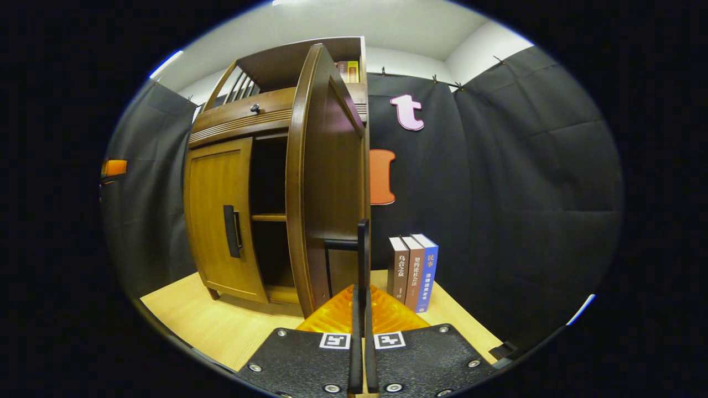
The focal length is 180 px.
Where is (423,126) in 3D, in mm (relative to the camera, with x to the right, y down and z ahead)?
(393, -505, 896)

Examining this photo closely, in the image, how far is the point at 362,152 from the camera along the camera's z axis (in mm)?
378

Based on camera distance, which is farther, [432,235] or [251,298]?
[432,235]

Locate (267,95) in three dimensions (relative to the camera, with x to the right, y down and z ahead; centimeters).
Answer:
(-23.9, -32.7, 34.8)

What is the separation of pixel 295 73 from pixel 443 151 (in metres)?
0.96

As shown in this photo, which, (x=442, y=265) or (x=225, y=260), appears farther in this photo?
(x=442, y=265)

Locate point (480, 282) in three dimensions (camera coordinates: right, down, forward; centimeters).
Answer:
(70.2, 51.3, 72.1)

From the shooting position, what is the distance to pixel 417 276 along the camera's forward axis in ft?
1.45

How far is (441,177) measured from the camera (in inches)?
35.30

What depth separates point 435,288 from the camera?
604mm

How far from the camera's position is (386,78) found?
89.9 centimetres

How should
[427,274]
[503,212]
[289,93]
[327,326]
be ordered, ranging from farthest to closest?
1. [503,212]
2. [427,274]
3. [289,93]
4. [327,326]

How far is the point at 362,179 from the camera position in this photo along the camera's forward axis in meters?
0.38

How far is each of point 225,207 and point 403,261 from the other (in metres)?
0.47

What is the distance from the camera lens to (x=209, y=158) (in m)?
0.35

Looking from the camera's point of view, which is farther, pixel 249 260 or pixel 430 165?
pixel 430 165

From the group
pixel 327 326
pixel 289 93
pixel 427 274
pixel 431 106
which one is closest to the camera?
pixel 327 326

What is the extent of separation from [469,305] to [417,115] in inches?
53.10

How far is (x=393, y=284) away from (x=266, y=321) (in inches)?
16.69

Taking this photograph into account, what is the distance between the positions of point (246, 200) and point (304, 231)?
325 mm

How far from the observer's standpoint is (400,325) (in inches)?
2.80

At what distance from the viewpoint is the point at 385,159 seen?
90.2cm

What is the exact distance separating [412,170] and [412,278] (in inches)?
25.79
